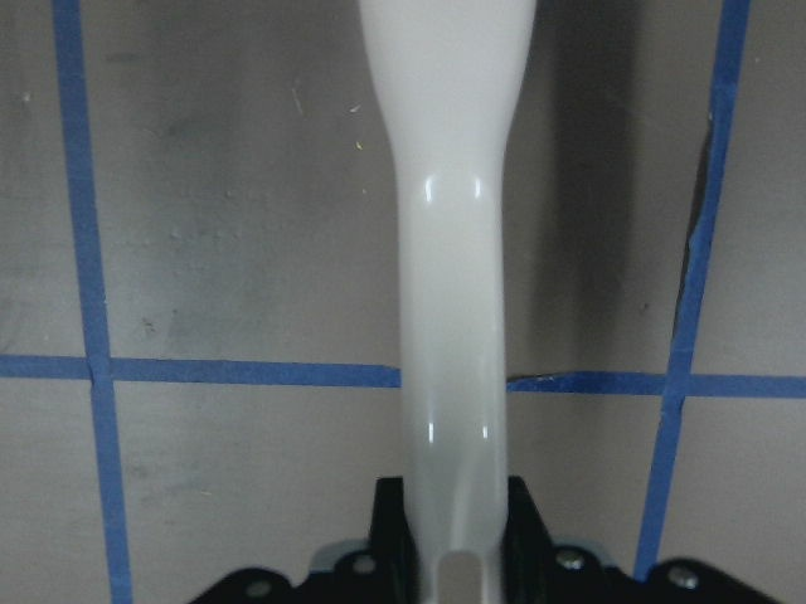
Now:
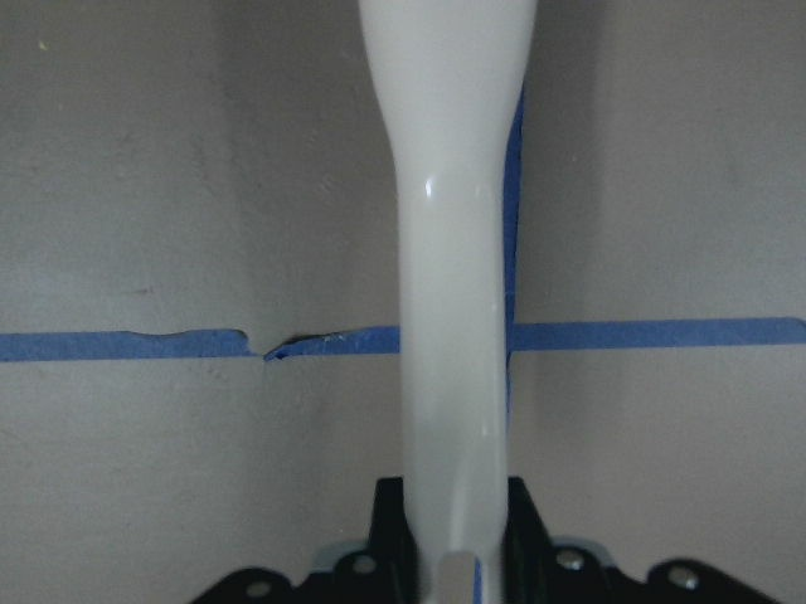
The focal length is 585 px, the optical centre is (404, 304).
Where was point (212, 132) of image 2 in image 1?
hidden
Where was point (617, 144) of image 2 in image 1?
[786, 237]
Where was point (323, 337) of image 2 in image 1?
[536, 378]
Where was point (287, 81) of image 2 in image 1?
[538, 179]
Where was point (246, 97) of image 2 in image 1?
[505, 190]
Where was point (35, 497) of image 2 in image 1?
[280, 498]
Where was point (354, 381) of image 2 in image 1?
[555, 415]
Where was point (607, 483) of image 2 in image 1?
[751, 510]
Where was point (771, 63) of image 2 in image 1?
out of view
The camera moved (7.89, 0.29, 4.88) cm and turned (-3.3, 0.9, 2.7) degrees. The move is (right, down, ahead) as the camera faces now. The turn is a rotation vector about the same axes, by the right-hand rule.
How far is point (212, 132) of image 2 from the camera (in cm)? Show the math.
In image 1: hidden, so can't triangulate
Depth ≈ 17.4 cm
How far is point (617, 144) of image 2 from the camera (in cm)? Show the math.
In image 1: (786, 237)
Lens distortion: small
Without the rotation = (786, 237) rotated by (3.3, -0.9, -2.7) degrees = (772, 186)
Shift in x = 772 - 617 = 155 px
Pixels from centre = 772 - 404 = 368 px
Depth = (focal length * move right - pixels from centre * move ahead) / shift = (585 * 7.89 - 368 * 4.88) / 155 = (4615.65 - 1795.84) / 155 = 2819.81 / 155 = 18.2 cm
